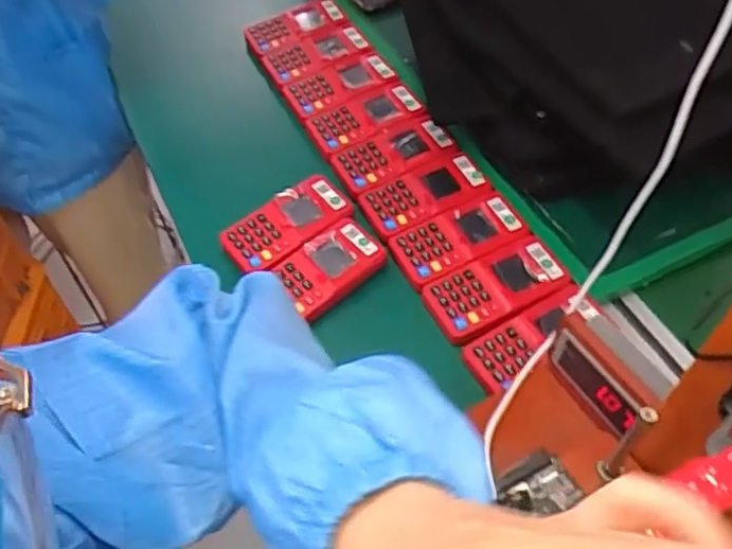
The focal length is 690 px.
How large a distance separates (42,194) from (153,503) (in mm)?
395

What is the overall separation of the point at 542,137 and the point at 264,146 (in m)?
0.29

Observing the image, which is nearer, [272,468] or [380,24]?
[272,468]

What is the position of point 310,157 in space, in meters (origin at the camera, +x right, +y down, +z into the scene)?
(-0.058, -0.123, 0.727)

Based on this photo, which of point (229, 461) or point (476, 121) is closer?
point (229, 461)

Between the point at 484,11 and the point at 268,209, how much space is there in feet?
0.90

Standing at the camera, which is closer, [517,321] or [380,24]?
[517,321]

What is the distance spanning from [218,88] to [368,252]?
0.23 meters

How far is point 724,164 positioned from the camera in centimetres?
58.3

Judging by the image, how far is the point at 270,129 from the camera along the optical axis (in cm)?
72.3

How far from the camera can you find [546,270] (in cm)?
61.1

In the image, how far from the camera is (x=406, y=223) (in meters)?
0.65

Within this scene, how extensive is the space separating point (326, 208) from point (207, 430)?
340 millimetres

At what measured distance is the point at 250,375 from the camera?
0.34 meters

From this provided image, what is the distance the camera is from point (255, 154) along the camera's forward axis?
0.75 meters

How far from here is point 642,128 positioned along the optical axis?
1.904ft

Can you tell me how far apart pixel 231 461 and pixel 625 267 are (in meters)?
0.42

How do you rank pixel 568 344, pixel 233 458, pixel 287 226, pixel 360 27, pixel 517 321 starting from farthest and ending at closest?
pixel 360 27 → pixel 287 226 → pixel 517 321 → pixel 568 344 → pixel 233 458

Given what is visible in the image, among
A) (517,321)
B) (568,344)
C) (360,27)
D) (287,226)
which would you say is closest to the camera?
(568,344)

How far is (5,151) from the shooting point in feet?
2.00

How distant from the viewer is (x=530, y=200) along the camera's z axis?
25.68 inches

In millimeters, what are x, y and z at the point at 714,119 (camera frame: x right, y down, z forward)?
(277, -124, 558)

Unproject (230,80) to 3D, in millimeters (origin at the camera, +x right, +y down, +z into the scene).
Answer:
(-134, -192, 682)
